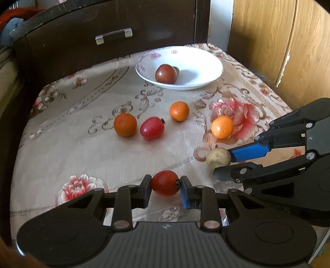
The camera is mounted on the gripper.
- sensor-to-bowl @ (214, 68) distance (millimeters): 291
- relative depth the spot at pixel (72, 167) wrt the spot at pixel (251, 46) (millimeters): -439
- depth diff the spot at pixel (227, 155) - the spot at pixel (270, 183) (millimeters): 76
